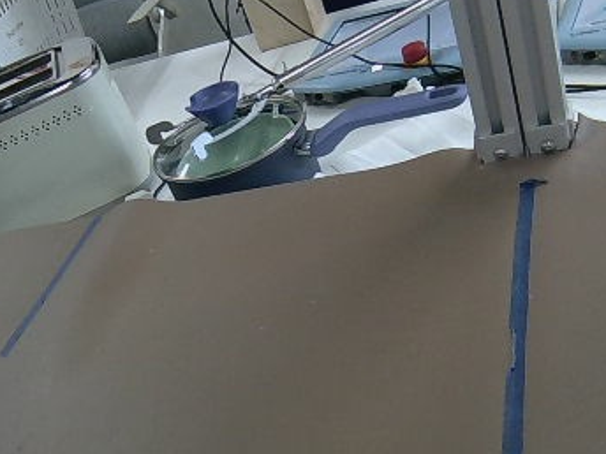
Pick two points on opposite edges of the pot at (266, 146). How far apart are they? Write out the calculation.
Real span ≈ 31.3 cm
Edges: (154, 158), (456, 107)
Span in the image = √((456 − 154)² + (158 − 107)²) = 306 px
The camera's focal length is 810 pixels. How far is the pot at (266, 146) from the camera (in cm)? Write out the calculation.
Depth = focal length × real span ÷ span in the image = 810 × 31.3 ÷ 306 = 82.9 cm
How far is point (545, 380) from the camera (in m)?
0.43
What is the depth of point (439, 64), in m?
0.92
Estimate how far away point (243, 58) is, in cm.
125.4
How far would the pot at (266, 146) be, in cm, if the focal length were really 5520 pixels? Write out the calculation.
Depth = focal length × real span ÷ span in the image = 5520 × 31.3 ÷ 306 = 564.6 cm
